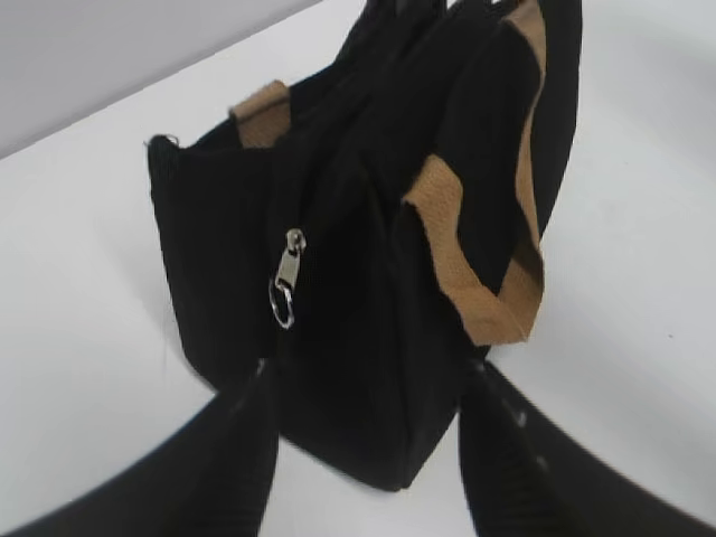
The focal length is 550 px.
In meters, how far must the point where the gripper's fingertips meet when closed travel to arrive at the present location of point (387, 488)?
0.193

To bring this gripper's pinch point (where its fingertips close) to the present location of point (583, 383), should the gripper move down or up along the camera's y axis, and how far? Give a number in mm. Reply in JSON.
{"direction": "down", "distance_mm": 43}

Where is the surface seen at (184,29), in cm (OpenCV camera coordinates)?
(-14.9, -18.8, 46.6)

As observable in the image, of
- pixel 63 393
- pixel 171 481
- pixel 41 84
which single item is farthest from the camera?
pixel 41 84

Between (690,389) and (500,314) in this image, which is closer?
(500,314)

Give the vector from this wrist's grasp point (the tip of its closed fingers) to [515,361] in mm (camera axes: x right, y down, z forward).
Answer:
(90, 33, 209)

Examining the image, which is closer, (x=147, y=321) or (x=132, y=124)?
(x=147, y=321)

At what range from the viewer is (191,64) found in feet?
1.609

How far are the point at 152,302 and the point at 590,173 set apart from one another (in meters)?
0.319

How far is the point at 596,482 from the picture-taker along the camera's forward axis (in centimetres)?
7.4

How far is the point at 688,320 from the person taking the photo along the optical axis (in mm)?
342

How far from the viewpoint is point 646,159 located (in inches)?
16.27

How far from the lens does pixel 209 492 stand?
0.073 m

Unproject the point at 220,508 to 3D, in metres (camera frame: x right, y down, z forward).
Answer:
(-0.020, 0.036, 0.079)

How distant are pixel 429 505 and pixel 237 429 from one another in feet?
0.770

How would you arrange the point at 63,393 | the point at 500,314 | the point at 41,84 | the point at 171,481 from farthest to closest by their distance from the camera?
the point at 41,84 > the point at 63,393 > the point at 500,314 > the point at 171,481

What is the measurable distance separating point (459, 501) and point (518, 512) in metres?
0.233

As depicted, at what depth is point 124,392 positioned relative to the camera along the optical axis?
1.047ft

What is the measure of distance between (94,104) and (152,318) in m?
0.211

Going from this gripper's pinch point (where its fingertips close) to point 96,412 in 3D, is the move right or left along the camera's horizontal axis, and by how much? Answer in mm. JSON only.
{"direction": "left", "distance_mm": 152}

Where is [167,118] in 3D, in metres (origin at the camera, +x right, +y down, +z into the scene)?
(-0.153, -0.106, 0.435)

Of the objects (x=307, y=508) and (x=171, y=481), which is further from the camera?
(x=307, y=508)

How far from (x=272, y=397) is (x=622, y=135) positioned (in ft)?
1.321

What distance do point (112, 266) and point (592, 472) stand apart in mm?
345

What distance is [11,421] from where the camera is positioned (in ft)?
1.017

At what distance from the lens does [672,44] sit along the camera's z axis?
482mm

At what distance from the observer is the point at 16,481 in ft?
0.963
